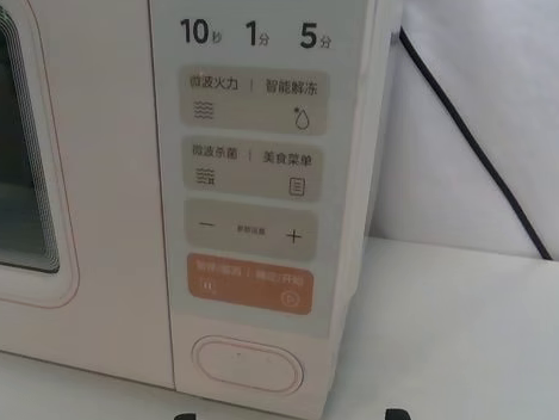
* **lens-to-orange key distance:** 0.21m
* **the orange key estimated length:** 0.06m
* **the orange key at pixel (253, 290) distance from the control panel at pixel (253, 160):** 0.06m
